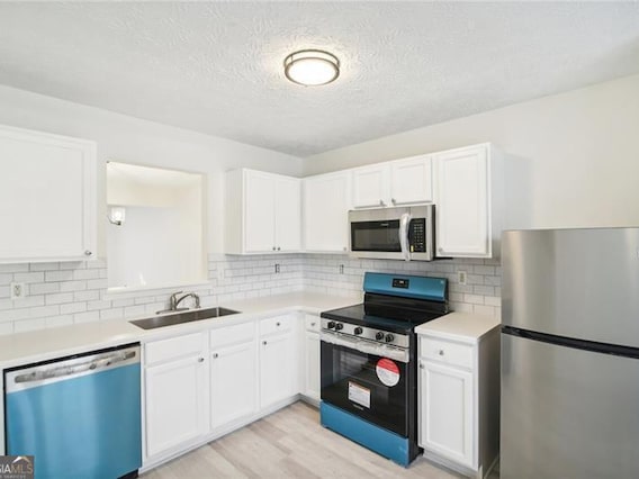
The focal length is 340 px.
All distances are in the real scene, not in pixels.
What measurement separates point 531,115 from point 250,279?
2880 millimetres

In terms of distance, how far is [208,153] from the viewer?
330cm

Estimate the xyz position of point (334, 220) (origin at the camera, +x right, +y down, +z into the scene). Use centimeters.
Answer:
(15, -18, 336)

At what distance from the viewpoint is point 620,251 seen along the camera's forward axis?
1598 millimetres

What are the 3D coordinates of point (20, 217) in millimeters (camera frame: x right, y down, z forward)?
(-1758, -130, 2026)

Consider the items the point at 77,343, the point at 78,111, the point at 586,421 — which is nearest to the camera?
the point at 586,421

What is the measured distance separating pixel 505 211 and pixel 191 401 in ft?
8.92

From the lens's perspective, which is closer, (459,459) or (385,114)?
(459,459)

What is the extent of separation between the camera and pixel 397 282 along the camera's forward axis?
3049 millimetres

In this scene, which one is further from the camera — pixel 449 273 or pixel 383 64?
pixel 449 273

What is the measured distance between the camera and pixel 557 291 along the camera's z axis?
1785mm

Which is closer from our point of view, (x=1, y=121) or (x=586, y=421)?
(x=586, y=421)

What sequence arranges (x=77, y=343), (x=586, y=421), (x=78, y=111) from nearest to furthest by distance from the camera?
(x=586, y=421)
(x=77, y=343)
(x=78, y=111)

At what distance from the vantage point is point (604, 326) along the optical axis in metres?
1.64

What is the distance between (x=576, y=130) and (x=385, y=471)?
2.65 m

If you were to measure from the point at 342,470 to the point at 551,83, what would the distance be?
2926 millimetres

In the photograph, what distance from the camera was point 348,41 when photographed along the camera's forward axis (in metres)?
1.70

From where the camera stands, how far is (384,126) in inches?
120

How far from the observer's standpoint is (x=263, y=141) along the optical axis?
348 centimetres

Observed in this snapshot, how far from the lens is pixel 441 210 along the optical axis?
257cm

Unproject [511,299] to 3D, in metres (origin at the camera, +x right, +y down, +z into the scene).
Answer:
(1.12, 0.35, 1.97)

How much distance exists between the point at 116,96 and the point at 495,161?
8.84 feet

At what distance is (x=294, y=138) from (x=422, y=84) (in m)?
1.51
